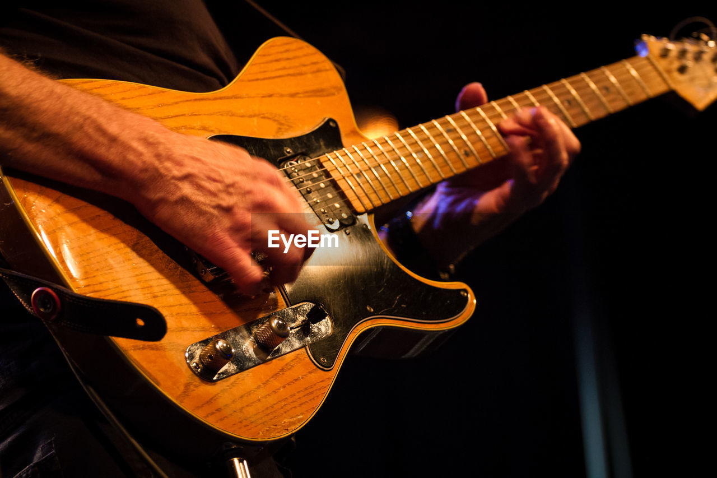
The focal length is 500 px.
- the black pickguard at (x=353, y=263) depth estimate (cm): 50.5
